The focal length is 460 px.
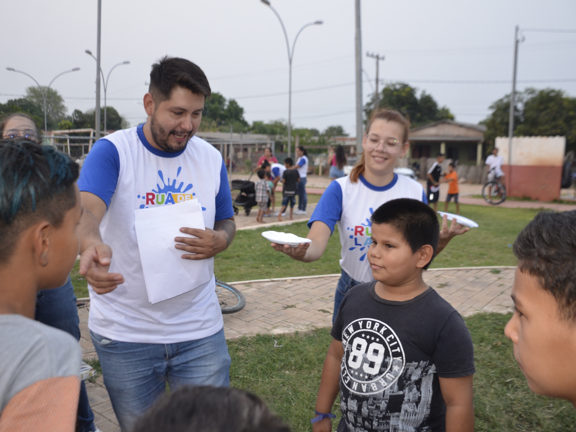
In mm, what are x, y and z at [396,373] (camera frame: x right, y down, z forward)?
(463, 672, 1967)

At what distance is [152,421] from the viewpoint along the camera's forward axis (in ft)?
2.51

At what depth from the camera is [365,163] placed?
3015 mm

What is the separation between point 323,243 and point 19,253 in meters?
1.82

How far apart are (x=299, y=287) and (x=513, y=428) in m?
3.71

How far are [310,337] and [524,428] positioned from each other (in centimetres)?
208

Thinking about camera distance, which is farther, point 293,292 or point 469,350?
point 293,292

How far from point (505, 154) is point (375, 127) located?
66.5 ft

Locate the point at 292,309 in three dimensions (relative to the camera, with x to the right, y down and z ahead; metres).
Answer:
(0.05, 1.17, 5.73)

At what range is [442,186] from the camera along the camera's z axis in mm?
29073

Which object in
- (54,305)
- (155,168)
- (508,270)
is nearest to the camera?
(155,168)

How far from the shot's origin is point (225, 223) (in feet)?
8.64

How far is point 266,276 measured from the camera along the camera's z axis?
24.2 ft

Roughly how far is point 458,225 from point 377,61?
4134 cm

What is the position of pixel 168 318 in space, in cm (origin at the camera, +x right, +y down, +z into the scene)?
(-59, 51, 224)

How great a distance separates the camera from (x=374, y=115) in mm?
3170

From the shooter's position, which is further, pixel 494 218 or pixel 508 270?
pixel 494 218

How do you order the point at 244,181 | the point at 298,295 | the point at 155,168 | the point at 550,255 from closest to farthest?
the point at 550,255
the point at 155,168
the point at 298,295
the point at 244,181

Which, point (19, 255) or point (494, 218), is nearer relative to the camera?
point (19, 255)

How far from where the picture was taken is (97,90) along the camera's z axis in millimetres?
15801

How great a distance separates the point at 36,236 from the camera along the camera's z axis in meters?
1.30

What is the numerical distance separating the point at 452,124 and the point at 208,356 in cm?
4465

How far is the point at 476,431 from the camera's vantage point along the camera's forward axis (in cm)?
328
